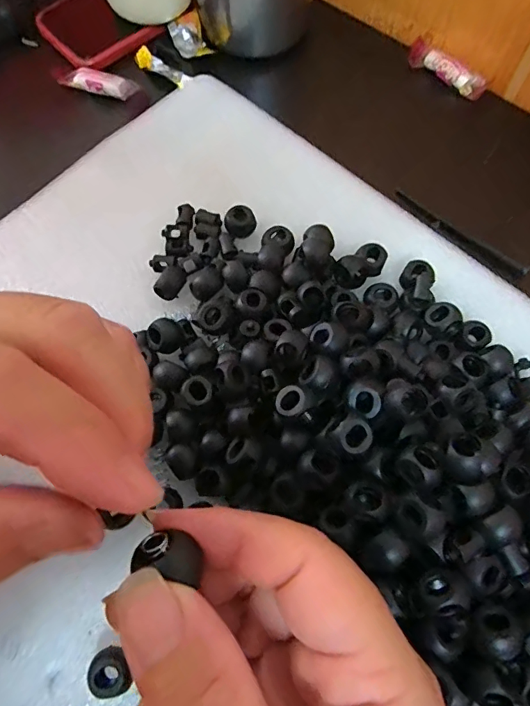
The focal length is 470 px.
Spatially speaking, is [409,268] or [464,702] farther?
[409,268]

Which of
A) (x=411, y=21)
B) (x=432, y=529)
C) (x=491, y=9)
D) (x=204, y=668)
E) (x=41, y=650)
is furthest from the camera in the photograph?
(x=411, y=21)

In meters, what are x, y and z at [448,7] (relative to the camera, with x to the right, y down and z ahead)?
(0.119, -0.224, 0.305)

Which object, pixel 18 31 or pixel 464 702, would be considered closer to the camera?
pixel 464 702

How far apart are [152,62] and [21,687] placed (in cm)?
36.5

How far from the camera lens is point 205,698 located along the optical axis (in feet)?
0.319

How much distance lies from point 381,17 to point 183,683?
1.327 ft

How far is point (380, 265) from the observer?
10.00 inches

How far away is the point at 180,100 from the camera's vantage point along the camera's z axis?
310 mm

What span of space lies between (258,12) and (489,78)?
161 mm

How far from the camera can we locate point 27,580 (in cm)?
20.7

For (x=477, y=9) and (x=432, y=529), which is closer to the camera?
(x=432, y=529)

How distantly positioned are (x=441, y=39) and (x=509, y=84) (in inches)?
2.23

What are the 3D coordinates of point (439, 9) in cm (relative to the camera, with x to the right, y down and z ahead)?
(11.5, -22.6, 31.0)

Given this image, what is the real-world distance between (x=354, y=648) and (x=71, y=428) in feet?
0.262

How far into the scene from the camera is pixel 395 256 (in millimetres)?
260

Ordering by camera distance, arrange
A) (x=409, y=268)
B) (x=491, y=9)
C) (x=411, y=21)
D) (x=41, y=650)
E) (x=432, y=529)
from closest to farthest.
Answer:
(x=432, y=529) < (x=41, y=650) < (x=409, y=268) < (x=491, y=9) < (x=411, y=21)

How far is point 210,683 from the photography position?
99 millimetres

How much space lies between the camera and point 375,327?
230mm

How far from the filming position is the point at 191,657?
102 millimetres

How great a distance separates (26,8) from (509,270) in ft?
1.230

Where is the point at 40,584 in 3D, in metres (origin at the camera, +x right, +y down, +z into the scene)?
(-0.099, 0.101, 0.207)

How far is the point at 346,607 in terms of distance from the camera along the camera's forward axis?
0.365ft
